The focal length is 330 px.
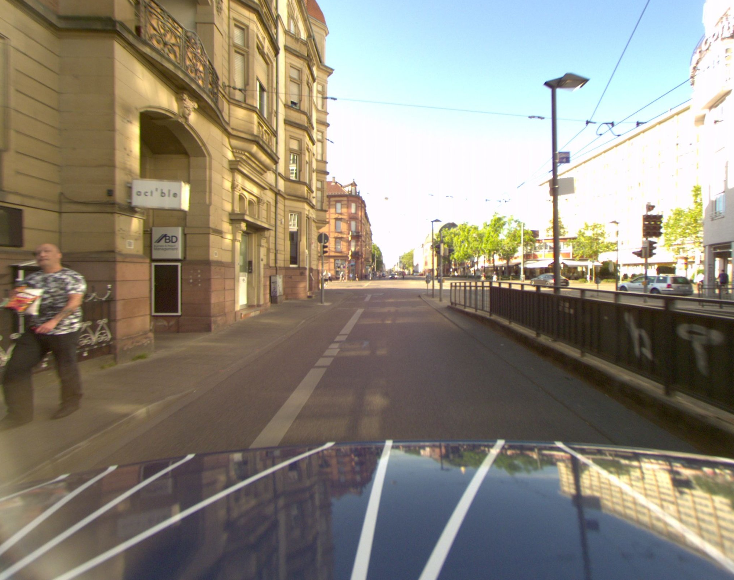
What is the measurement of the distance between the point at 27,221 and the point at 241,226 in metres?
4.90

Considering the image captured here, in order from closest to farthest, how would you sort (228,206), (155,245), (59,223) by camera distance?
(59,223)
(155,245)
(228,206)

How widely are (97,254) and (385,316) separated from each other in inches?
343

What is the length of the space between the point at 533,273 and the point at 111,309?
7023cm

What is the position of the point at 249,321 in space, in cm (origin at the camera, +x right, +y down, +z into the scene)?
(-370, 97, 1099)

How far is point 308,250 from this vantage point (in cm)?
2001

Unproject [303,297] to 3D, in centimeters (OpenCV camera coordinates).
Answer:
(-336, 35, 1843)

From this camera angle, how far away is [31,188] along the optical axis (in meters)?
5.42

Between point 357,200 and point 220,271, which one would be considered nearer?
point 220,271

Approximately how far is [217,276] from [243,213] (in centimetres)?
277

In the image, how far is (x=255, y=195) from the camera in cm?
1151

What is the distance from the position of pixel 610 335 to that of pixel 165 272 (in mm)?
9403

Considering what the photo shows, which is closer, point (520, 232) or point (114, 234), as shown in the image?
point (114, 234)

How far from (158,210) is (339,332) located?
5245 millimetres

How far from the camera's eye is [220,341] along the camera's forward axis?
27.9 feet

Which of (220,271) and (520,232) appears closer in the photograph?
(220,271)

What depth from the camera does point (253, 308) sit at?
39.1ft

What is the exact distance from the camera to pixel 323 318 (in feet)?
40.8

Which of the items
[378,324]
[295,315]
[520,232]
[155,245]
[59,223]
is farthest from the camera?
[520,232]

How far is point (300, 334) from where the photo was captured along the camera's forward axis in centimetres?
947

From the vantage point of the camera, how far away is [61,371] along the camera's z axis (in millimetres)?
3587

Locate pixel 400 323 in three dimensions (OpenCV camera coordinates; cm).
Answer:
(114, 109, 1082)

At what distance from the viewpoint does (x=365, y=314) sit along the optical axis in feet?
43.2
